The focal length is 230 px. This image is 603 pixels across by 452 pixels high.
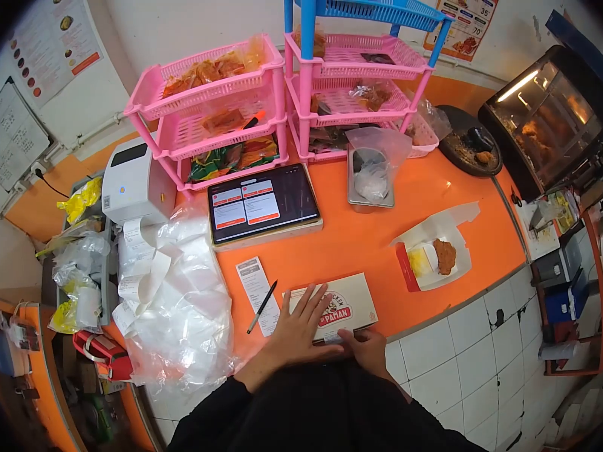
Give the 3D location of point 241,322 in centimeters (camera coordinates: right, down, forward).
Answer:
(-13.6, 21.6, 47.5)

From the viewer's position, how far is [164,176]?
1.727ft

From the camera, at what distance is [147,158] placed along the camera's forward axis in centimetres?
44.6

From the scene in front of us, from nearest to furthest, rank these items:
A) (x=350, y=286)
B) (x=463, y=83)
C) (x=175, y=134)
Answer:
(x=350, y=286)
(x=175, y=134)
(x=463, y=83)

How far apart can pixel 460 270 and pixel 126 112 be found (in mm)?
855

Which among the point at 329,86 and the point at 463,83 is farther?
the point at 463,83

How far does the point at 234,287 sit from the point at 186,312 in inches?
5.15

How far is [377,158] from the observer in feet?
1.865

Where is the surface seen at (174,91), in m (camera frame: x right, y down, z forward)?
(-0.256, -0.271, 0.355)

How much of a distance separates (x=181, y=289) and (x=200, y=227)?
16.1 centimetres

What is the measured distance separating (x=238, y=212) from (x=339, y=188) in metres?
0.278

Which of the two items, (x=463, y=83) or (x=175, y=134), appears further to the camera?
(x=463, y=83)

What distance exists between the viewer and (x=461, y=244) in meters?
0.502

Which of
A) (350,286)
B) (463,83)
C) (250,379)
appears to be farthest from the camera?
(463,83)

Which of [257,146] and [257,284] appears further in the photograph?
[257,146]

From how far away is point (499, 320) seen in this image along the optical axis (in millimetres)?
1238

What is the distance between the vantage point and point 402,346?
46.17 inches

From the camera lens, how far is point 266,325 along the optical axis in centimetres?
46.8

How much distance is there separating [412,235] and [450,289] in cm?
32.5

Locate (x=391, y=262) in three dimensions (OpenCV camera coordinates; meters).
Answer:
(0.248, 0.102, 0.602)

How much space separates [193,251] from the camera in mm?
509

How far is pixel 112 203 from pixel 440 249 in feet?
2.714

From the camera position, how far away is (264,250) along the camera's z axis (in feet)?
1.746
